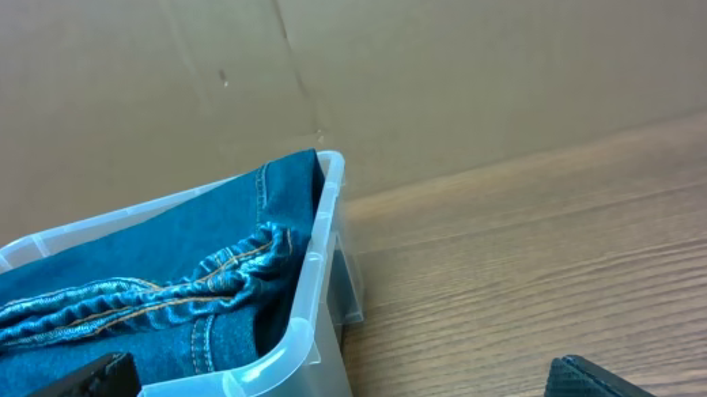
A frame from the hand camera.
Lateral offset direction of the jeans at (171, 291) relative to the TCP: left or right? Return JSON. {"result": "left"}
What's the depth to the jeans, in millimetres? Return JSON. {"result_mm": 243}
